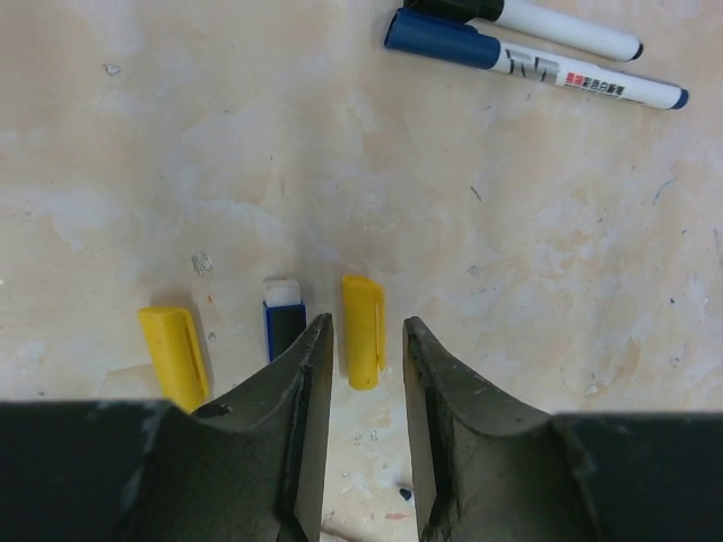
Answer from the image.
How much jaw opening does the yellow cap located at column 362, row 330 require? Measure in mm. ~16 mm
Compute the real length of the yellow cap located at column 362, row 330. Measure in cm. ~4.4 cm
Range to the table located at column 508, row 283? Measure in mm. ~187 mm
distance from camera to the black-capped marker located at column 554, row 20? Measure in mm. ~161 mm
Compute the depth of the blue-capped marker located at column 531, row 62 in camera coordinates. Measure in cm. ~16.1 cm
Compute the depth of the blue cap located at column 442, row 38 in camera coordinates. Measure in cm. ~14.8 cm
